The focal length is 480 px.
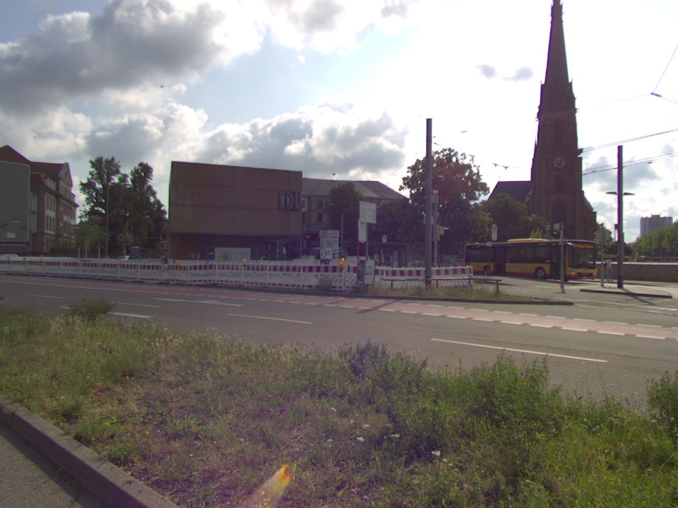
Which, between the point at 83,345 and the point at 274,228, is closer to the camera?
the point at 83,345

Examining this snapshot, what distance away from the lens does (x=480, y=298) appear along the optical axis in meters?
16.6

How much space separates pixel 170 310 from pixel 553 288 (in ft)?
68.1

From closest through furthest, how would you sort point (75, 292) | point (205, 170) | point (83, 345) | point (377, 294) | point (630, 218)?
1. point (83, 345)
2. point (377, 294)
3. point (75, 292)
4. point (630, 218)
5. point (205, 170)

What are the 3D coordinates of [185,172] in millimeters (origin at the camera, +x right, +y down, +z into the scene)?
(-10219, -5287, 32683)

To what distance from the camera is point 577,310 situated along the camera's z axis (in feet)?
46.8

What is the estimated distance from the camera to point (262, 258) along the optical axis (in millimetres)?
38420

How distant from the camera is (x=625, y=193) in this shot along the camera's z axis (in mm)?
23933

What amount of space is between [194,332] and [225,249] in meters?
27.6

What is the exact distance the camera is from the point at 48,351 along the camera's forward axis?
23.1 feet

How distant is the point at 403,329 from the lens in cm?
1029

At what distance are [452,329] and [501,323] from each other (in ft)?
5.16

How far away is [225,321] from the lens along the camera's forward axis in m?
11.7

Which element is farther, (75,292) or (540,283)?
(540,283)

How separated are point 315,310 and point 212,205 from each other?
2151cm

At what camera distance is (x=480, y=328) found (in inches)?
412

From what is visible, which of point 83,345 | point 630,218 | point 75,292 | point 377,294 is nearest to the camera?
point 83,345

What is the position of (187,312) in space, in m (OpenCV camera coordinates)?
(-4.19, 1.57, 13.57)

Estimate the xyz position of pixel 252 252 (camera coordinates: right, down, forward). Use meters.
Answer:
(-6.13, -0.14, 34.87)

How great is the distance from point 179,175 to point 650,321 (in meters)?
28.5

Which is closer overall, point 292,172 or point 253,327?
point 253,327

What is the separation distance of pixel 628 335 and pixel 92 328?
10.2 m

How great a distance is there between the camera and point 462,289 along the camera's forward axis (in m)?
18.0
